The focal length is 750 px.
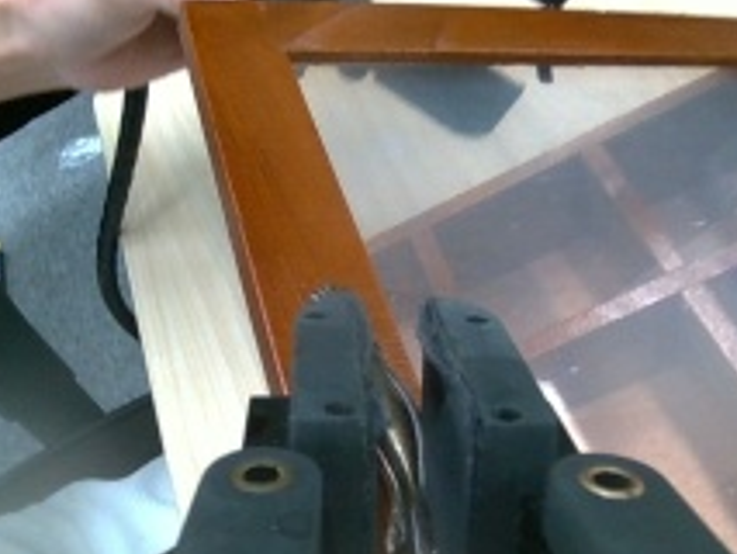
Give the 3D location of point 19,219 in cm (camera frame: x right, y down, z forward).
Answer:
(-79.1, -12.9, 166.2)

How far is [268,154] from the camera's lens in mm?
180

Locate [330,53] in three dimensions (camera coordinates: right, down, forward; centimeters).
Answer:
(-1.1, -6.2, 21.4)

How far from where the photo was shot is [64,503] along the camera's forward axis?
411mm

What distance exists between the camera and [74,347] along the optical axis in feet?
4.577

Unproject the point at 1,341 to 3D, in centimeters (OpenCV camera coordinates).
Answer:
(-24.5, 4.3, 48.5)

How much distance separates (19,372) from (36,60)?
0.286 meters

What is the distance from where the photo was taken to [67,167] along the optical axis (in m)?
1.700

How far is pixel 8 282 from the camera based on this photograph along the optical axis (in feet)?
5.123

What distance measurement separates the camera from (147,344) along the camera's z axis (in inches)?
14.22

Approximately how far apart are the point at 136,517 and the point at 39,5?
251 mm

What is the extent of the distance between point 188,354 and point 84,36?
0.147 m

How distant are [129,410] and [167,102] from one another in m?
0.214

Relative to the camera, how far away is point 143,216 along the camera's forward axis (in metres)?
0.412

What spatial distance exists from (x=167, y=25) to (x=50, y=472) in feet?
1.167

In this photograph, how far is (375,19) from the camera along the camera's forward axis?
0.742ft

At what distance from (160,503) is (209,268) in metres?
0.127

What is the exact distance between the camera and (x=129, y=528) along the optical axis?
38.0 centimetres
